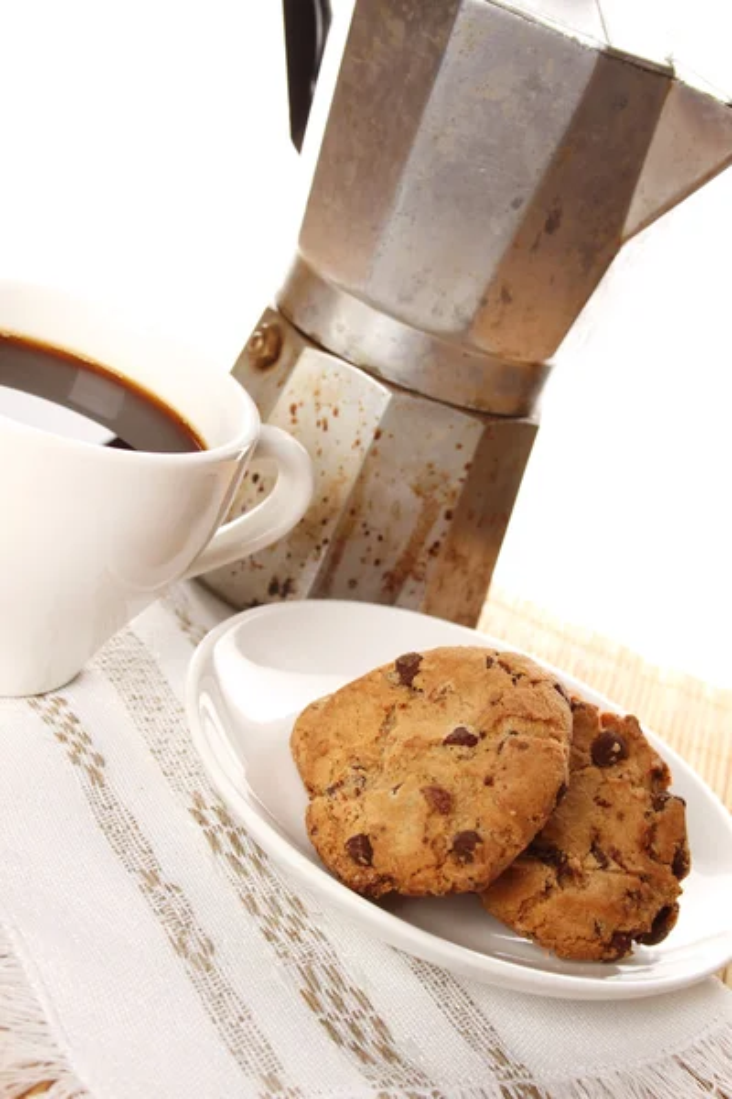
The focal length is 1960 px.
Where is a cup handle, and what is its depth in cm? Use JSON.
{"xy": [269, 508], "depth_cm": 52.7}
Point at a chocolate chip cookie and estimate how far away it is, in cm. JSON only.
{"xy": [434, 768], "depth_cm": 45.6}
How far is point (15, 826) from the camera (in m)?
0.458
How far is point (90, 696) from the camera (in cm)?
51.2
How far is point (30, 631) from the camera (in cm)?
48.0
